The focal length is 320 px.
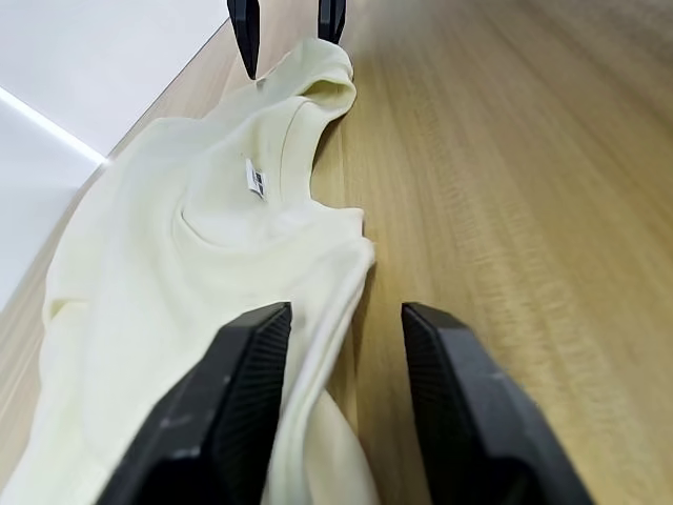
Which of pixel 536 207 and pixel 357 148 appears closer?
pixel 536 207

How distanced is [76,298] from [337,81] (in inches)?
9.28

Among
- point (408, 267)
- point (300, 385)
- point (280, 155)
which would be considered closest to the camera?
point (300, 385)

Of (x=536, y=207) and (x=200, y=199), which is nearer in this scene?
(x=536, y=207)

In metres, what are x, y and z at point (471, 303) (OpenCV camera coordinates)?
(0.043, 0.009, 0.104)

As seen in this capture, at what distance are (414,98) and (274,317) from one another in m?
0.158

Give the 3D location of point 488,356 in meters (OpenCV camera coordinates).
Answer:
(0.031, 0.017, 0.068)

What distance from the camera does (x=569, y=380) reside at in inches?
3.35

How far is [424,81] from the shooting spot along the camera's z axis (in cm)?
18.1

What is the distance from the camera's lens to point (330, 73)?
0.686ft

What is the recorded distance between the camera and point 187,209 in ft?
0.630

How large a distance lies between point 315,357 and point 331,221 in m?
0.073

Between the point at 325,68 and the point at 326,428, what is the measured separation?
0.715ft

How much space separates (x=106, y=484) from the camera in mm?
51

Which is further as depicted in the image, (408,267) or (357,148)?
(357,148)

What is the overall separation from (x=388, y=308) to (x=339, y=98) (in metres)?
0.165

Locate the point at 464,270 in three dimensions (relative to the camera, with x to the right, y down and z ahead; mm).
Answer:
(43, -1, 111)

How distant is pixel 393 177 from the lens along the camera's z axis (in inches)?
6.20

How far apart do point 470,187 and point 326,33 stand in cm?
17.6

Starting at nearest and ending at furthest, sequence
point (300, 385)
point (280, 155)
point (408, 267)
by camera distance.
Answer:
1. point (300, 385)
2. point (408, 267)
3. point (280, 155)

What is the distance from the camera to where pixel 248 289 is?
15.0 cm

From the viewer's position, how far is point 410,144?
16.2 centimetres

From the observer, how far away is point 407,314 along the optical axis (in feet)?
0.287
